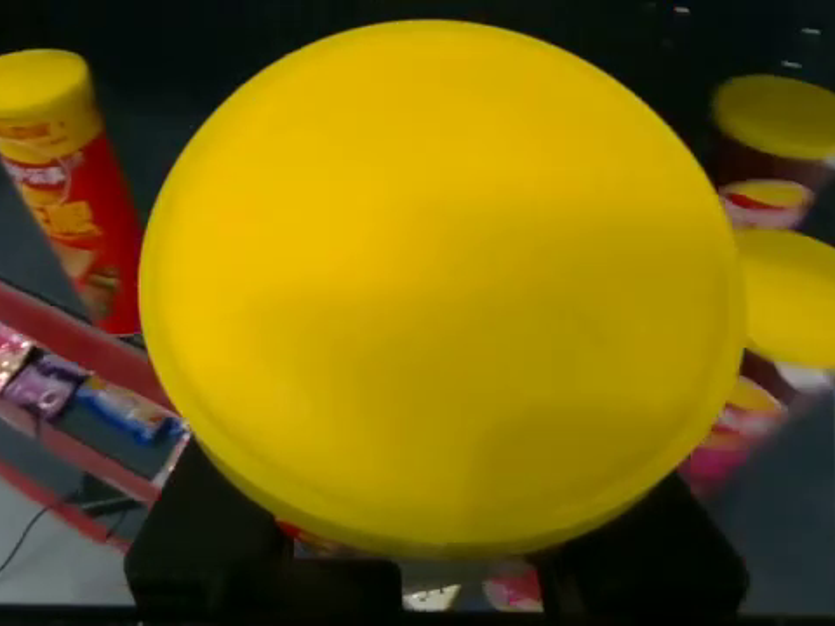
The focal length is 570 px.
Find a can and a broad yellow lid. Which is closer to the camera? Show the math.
Can: at (26, 89), depth ≈ 30.9 cm
Broad yellow lid: at (821, 313), depth ≈ 19.6 cm
Depths: 19.6 < 30.9
Closer to the camera: broad yellow lid
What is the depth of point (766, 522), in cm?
35.7
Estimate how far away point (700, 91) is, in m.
0.411
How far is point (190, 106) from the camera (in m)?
0.662
